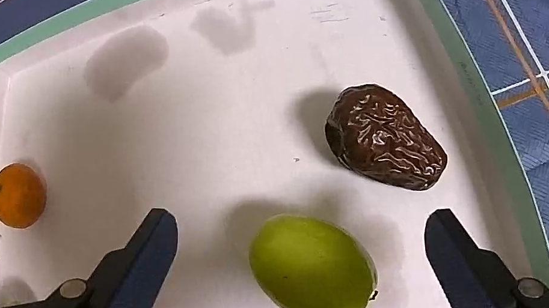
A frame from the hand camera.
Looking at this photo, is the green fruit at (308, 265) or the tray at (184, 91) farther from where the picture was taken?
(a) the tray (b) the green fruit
(a)
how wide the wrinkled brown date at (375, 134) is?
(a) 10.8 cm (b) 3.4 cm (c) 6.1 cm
(b)
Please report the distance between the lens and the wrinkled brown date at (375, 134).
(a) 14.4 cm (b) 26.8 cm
(a)
